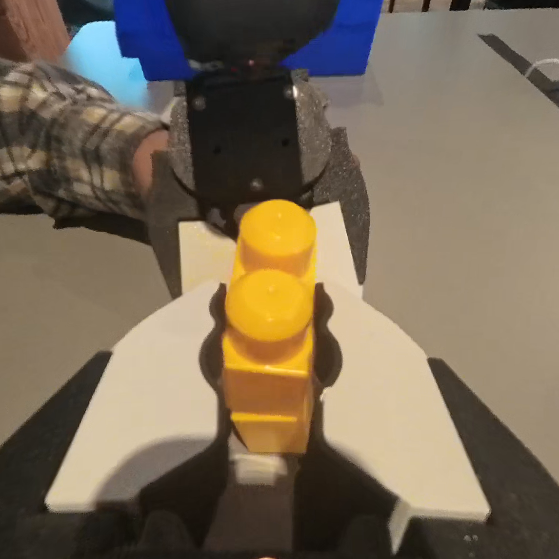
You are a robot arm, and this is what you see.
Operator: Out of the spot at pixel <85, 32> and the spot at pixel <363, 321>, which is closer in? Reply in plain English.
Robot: Weighing the spot at pixel <85, 32> against the spot at pixel <363, 321> for camera distance, the nearer is the spot at pixel <363, 321>.
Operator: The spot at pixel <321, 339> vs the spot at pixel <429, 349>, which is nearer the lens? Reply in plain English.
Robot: Comparing how far the spot at pixel <321, 339> and the spot at pixel <429, 349> are from the camera, the nearer is the spot at pixel <321, 339>.
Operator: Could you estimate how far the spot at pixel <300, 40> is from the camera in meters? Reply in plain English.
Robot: From the look of it, the spot at pixel <300, 40> is 0.113 metres from the camera.
